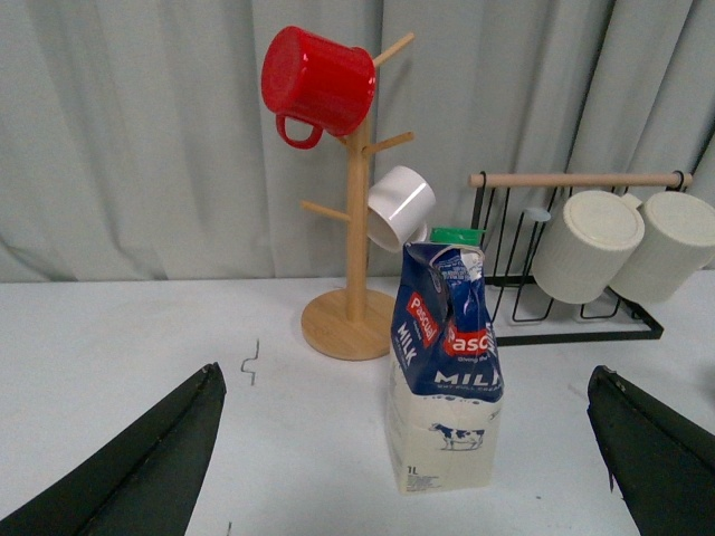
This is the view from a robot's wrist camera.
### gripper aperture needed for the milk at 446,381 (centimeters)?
About 8.1 centimeters, judging by the image.

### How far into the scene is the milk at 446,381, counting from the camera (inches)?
Roughly 11.3 inches from the viewpoint.

